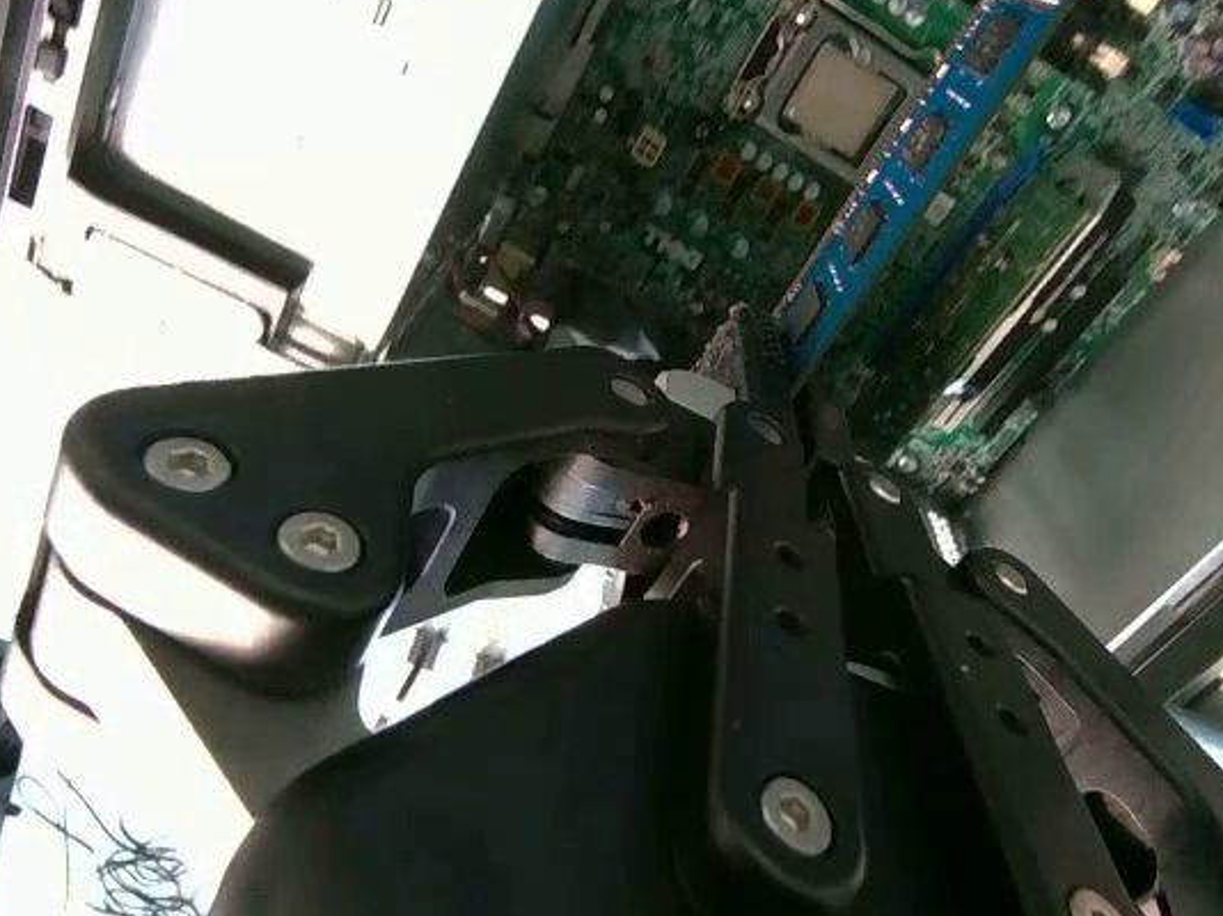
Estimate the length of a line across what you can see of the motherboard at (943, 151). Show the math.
Physical size ≈ 25.3 cm
Endpoints: (589, 28), (1193, 238)
Size in pixels = sqrt((1193 - 589)^2 + (238 - 28)^2) = 639 px
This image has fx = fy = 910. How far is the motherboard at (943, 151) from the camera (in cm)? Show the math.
Distance = focal length * physical size / size in pixels = 910 * 25.3 / 639 = 36.0 cm
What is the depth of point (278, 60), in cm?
20.6
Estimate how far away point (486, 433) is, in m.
0.097
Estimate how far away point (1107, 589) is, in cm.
32.7
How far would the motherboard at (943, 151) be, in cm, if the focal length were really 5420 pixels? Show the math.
Distance = focal length * physical size / size in pixels = 5420 * 25.3 / 639 = 214.6 cm
